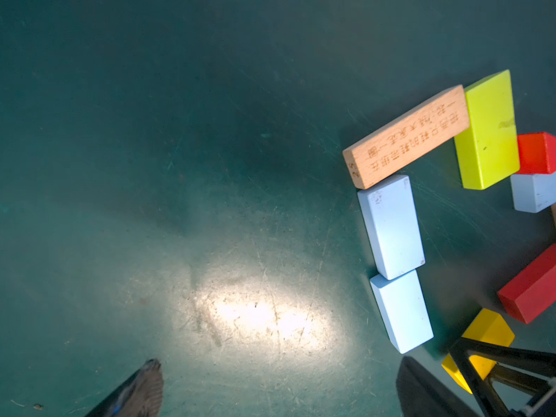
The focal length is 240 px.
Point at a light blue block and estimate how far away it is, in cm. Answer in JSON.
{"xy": [385, 200], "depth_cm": 14.7}
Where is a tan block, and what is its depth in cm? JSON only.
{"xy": [437, 120], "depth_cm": 14.0}
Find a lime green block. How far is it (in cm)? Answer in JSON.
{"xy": [486, 145], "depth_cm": 14.8}
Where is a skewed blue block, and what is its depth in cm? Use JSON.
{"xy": [399, 299], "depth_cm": 16.8}
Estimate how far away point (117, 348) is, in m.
0.158
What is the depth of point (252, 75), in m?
0.131
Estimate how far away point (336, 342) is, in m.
0.184
